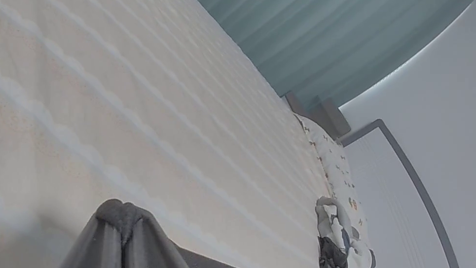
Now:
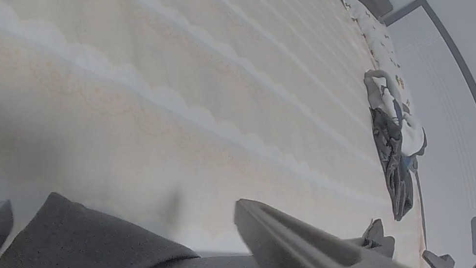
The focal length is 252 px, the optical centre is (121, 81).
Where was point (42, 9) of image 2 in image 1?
[25, 193]
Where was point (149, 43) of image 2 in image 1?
hidden
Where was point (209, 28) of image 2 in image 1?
[165, 198]
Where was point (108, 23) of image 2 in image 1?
[78, 205]
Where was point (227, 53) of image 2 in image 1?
[177, 221]
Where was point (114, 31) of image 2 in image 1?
[82, 214]
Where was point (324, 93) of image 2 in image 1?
[268, 237]
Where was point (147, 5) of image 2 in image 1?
[114, 181]
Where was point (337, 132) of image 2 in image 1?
out of view
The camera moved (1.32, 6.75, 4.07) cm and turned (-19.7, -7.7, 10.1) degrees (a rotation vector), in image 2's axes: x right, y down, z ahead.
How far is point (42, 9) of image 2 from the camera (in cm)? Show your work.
Same point in image 1: (25, 193)
Lens distortion: too large to triangulate
Estimated depth ~ 14.0 cm
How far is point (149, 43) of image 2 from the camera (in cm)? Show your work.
Same point in image 1: hidden, so can't triangulate
Estimated depth ~ 17.1 cm
